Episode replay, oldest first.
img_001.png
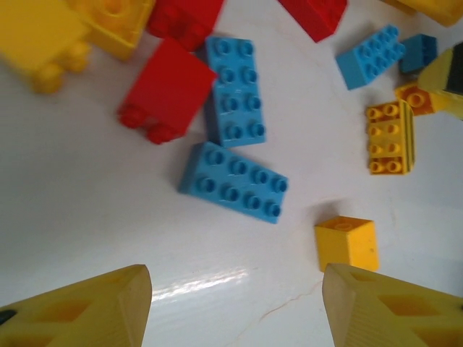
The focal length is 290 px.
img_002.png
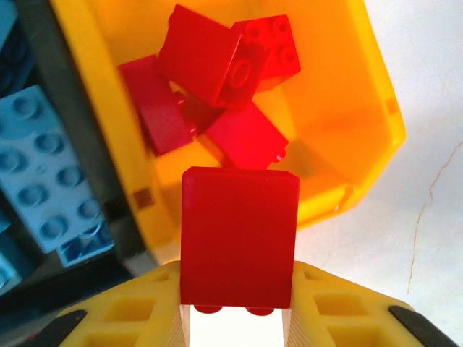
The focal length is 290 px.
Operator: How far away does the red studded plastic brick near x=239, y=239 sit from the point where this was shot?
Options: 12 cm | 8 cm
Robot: 8 cm
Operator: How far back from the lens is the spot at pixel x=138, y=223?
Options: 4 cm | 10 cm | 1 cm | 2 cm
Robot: 10 cm
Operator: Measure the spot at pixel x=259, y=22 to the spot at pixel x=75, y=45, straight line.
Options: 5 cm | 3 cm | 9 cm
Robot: 9 cm
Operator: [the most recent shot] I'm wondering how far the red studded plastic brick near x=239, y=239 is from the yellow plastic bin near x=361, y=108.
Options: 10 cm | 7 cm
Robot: 10 cm
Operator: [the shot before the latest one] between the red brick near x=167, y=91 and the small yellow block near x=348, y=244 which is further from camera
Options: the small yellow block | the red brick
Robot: the small yellow block
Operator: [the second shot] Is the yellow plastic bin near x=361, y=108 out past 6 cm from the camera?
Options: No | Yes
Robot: Yes
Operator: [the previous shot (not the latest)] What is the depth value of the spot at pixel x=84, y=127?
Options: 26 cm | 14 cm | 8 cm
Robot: 14 cm
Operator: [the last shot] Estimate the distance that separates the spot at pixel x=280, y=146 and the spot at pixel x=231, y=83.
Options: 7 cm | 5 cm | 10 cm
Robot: 5 cm
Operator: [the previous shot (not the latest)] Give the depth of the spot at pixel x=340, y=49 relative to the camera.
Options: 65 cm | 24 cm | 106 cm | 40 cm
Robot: 24 cm
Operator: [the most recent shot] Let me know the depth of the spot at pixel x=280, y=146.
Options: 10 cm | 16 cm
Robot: 16 cm
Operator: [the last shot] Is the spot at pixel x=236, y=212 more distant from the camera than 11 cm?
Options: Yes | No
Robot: No
